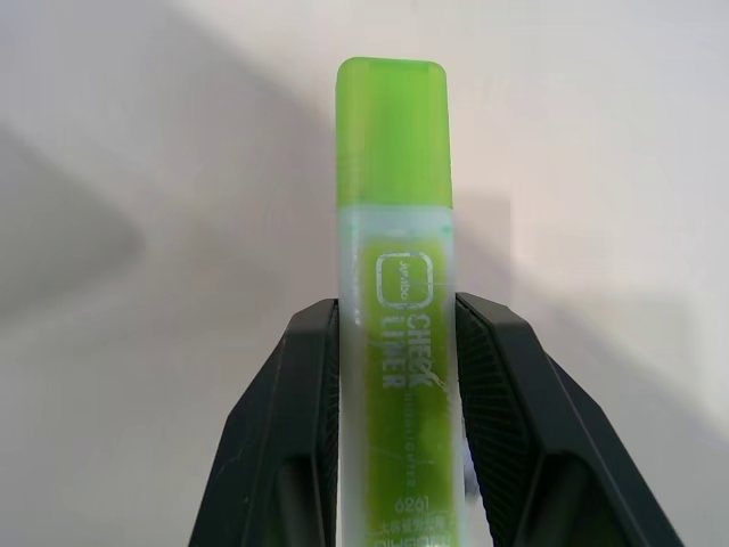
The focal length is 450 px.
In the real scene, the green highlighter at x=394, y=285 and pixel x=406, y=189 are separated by 0.020 meters, point to point.
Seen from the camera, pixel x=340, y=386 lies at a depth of 0.088 meters.
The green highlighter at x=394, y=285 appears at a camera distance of 0.089 meters.
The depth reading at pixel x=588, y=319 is 0.180 meters.
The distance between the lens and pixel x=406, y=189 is 0.092 meters.
